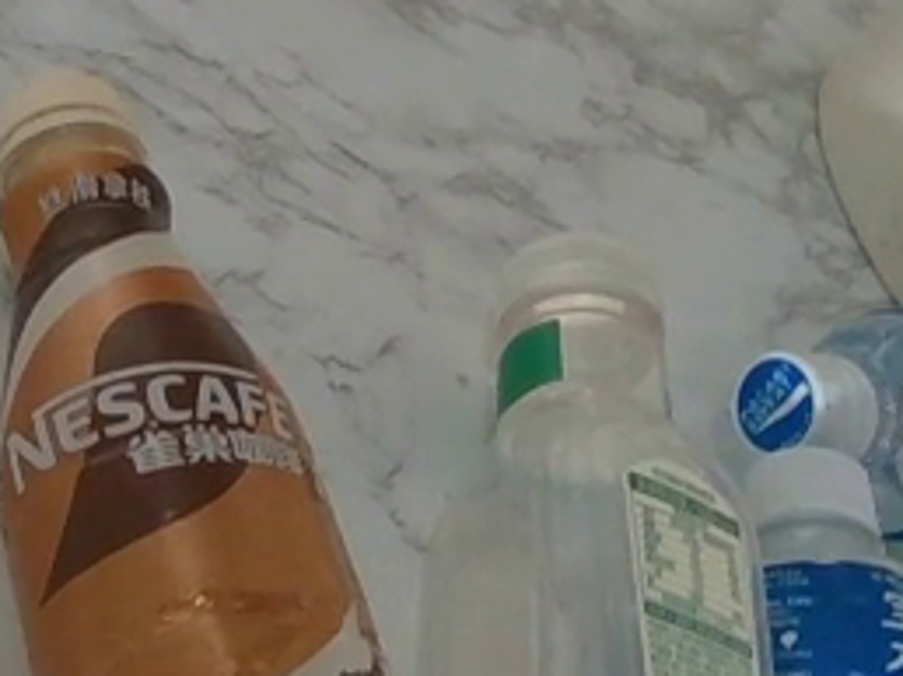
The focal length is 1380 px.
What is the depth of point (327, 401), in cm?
32.2
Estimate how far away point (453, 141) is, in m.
0.40
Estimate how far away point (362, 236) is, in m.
0.36
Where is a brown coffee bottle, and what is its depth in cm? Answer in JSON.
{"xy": [187, 569], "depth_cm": 20.9}
